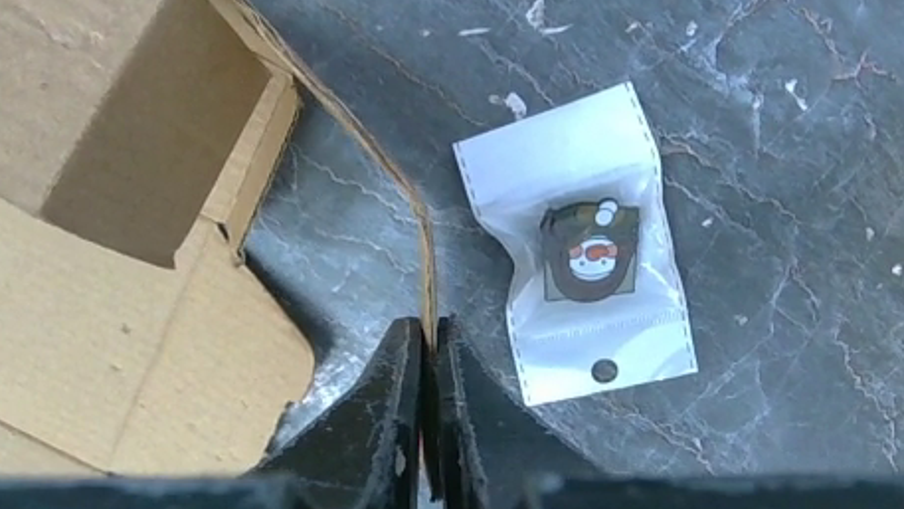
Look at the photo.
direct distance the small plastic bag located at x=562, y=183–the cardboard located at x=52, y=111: 128 mm
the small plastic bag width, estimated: 43 mm
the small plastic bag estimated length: 82 mm
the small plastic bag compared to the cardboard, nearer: the cardboard
